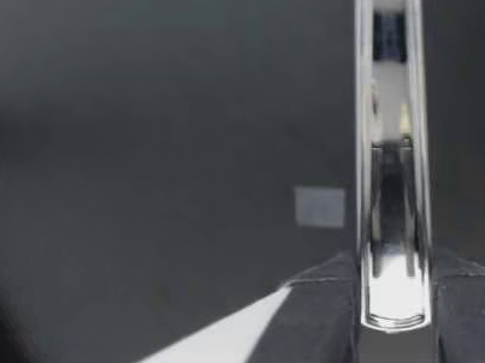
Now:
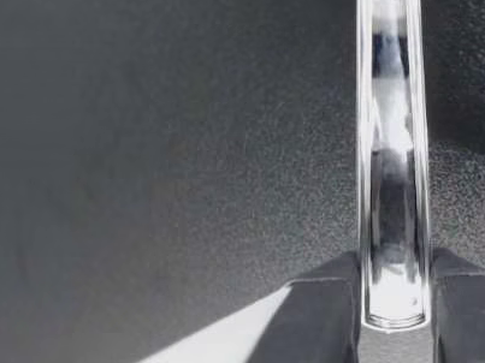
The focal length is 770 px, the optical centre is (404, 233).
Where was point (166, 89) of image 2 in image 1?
out of view
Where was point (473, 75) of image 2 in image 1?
out of view
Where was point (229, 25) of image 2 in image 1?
out of view
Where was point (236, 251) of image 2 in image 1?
out of view
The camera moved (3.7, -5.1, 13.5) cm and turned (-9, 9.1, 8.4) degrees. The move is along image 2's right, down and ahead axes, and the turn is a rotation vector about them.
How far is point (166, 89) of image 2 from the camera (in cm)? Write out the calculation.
Match in image 1: out of view, so can't triangulate
Depth by eye: about 19.4 cm
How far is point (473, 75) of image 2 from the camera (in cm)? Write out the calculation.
Match in image 1: out of view, so can't triangulate
Depth by eye: about 17.7 cm
